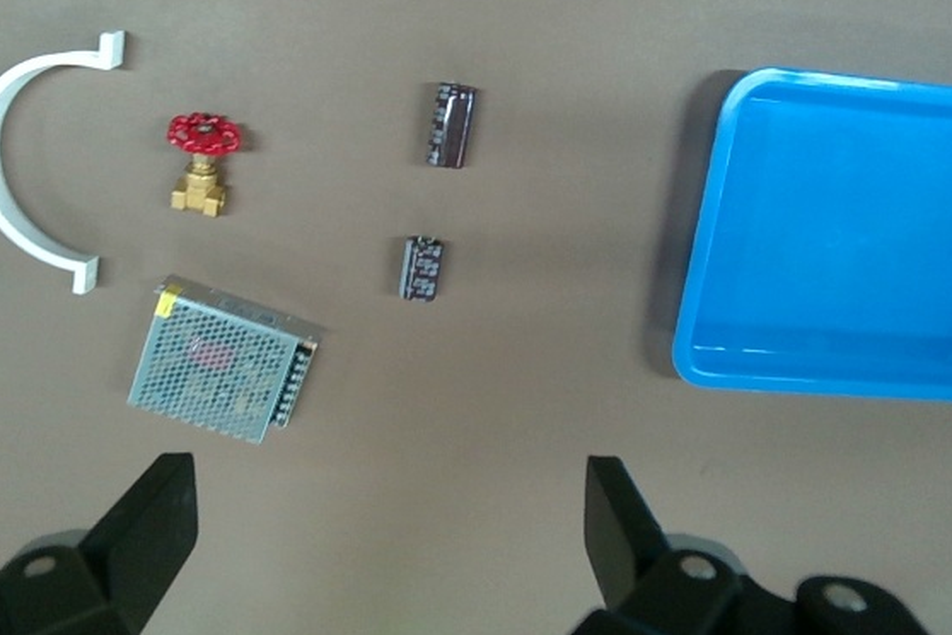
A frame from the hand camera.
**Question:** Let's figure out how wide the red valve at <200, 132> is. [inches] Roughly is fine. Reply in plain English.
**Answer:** The width of the red valve at <200, 132> is 2 in.

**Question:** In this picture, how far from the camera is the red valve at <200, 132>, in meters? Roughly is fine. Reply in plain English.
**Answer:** In this image, the depth of the red valve at <200, 132> is roughly 0.47 m.

